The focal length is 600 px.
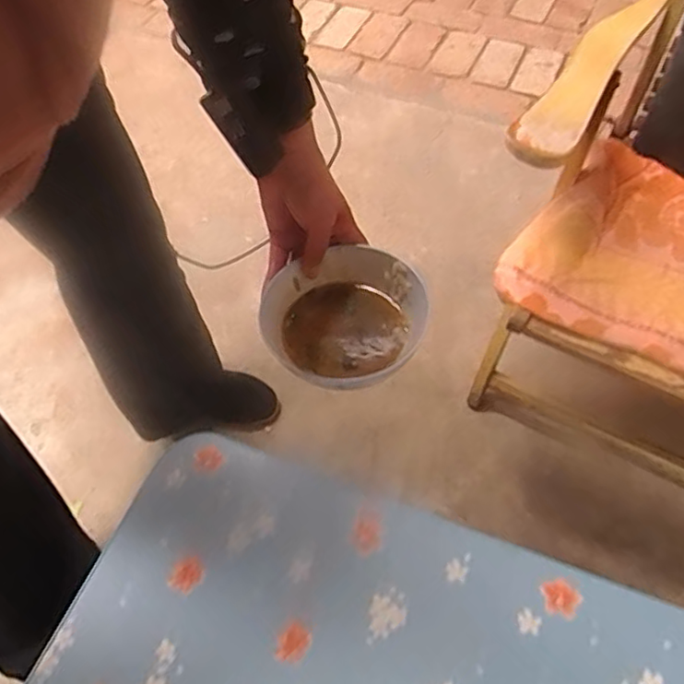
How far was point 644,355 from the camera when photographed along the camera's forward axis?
0.767 metres

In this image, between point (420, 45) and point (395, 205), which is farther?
point (420, 45)

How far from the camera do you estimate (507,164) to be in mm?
1434

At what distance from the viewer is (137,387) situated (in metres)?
0.939

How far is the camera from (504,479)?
1.047 m

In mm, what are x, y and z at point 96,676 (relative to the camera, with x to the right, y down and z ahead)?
(-187, 254, 475)

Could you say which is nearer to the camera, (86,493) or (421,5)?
(86,493)

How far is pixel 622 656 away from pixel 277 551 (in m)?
0.278

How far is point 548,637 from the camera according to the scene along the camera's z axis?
0.479 meters

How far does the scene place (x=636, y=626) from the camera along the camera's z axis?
0.478 m

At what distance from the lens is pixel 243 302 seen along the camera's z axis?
1316 millimetres

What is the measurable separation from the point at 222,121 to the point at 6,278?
101.9 cm

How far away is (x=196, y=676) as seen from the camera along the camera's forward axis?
47.3 centimetres

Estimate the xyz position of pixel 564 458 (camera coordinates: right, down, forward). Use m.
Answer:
(0.384, 0.200, 1.055)

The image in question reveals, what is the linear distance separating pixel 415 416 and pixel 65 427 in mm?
651

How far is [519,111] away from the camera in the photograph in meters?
1.567

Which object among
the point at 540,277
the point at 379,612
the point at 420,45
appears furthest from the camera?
the point at 420,45

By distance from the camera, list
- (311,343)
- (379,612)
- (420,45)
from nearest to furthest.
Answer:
(379,612) → (311,343) → (420,45)

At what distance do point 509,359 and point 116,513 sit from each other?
2.667 ft

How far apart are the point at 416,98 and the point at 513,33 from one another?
16.35 inches

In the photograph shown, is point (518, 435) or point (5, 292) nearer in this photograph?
point (518, 435)

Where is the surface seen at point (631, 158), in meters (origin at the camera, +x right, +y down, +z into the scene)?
(0.459, -0.292, 0.943)

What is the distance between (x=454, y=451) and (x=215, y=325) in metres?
0.528
